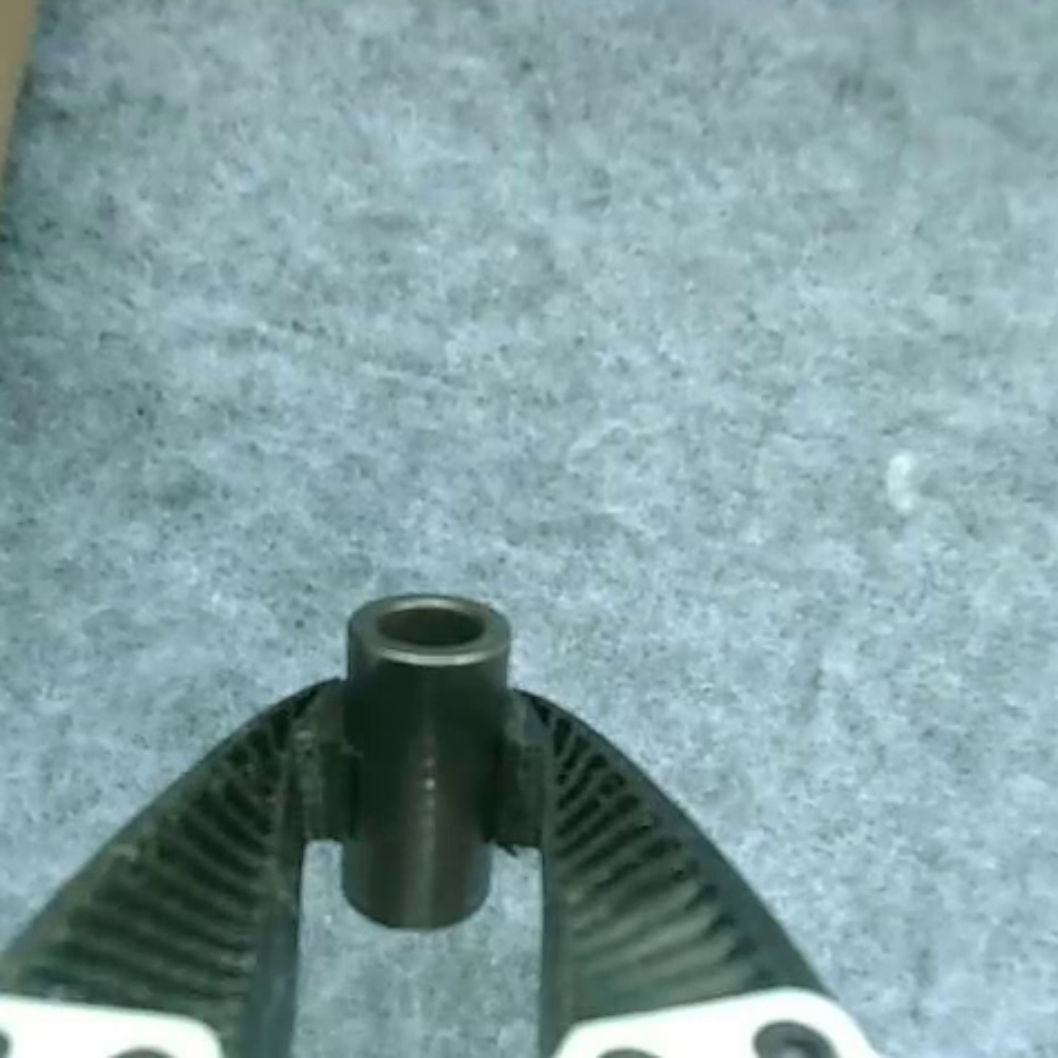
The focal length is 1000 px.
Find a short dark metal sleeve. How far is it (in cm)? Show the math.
Pixel: (425, 688)
Endpoints: (416, 928), (430, 598)
Apparent size = sqrt((430 - 416)^2 + (928 - 598)^2) = 330 px
Physical size ≈ 3.8 cm
Distance from the camera = focal length * physical size / apparent size = 1000 * 3.8 / 330 = 11.5 cm
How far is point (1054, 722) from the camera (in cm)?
15.6
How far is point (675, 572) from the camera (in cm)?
15.6
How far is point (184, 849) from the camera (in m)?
0.09
